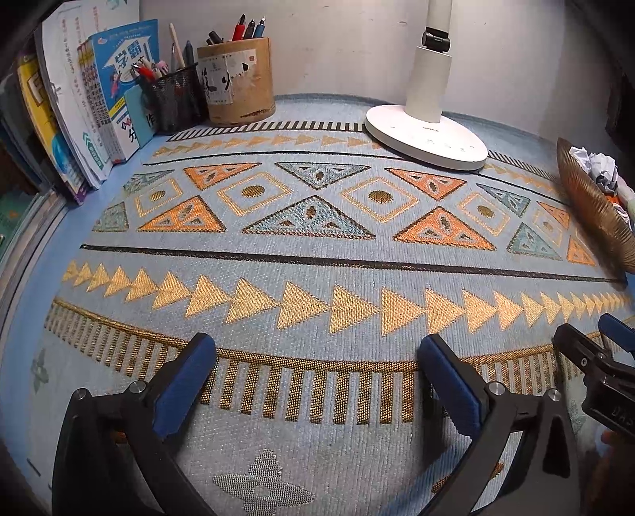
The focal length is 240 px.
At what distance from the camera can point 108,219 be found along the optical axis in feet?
0.573

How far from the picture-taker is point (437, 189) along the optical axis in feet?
0.616

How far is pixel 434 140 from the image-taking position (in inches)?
8.45

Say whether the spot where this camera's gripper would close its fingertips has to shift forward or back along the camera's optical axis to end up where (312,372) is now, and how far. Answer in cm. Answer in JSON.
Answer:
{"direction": "back", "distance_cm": 2.5}

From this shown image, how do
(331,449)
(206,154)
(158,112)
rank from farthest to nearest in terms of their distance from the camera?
1. (158,112)
2. (206,154)
3. (331,449)

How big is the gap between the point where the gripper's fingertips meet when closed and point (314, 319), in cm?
1.1

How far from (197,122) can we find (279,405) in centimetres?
37.6

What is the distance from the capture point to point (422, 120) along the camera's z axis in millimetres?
250

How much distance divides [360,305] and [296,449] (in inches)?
3.10

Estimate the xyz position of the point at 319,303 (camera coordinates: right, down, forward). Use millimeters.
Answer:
(3, 20, 127)

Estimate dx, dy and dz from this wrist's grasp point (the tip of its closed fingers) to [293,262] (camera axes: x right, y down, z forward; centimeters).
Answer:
(-1.2, -3.6, 1.2)

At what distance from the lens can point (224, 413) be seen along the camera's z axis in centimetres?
9.2

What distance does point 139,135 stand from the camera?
0.258 meters

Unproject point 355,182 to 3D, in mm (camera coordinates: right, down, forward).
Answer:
(33, -67, 189)

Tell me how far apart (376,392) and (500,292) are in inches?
4.21

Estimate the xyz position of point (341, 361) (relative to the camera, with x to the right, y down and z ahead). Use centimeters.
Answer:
(1.3, 4.6, 10.8)

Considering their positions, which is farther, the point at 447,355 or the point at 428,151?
the point at 428,151

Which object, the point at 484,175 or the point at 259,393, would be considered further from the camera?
the point at 484,175

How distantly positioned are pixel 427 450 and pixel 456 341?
0.060 metres

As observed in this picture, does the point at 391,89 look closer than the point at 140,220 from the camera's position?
No

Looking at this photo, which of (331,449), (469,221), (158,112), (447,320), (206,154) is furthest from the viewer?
(158,112)

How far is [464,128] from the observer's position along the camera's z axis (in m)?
0.251

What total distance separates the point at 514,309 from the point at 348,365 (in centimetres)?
11.8

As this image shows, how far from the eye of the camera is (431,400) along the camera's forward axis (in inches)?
3.70

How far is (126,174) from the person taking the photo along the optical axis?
22.3 centimetres

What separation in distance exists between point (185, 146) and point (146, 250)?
173 mm

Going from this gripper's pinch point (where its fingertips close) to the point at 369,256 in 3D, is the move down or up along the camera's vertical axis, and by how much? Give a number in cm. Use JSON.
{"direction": "up", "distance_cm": 4.0}
